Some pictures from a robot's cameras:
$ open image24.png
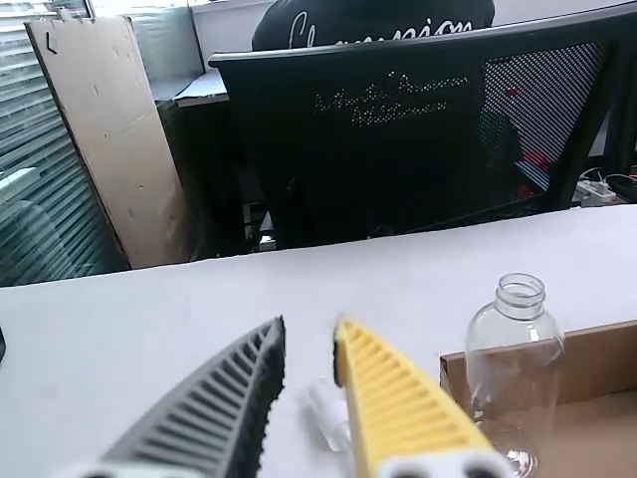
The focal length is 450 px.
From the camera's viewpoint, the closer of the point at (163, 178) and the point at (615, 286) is the point at (615, 286).
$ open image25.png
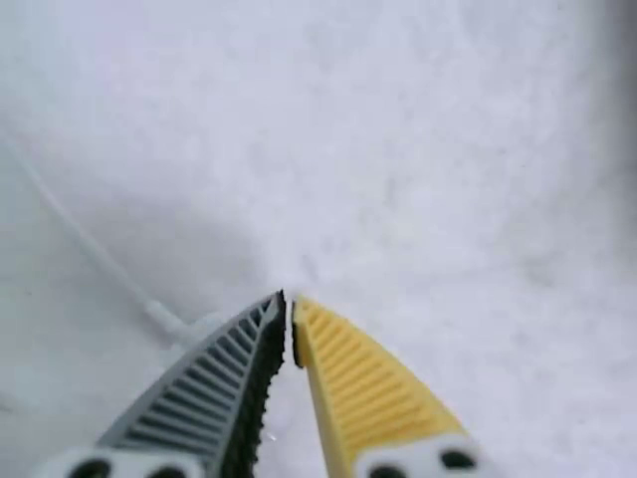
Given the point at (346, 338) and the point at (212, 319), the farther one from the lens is the point at (212, 319).
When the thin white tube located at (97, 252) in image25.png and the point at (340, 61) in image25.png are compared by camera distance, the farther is the thin white tube located at (97, 252) in image25.png.
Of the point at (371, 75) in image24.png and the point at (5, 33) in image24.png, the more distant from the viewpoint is the point at (5, 33) in image24.png.
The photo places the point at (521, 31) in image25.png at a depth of 0.11 m.
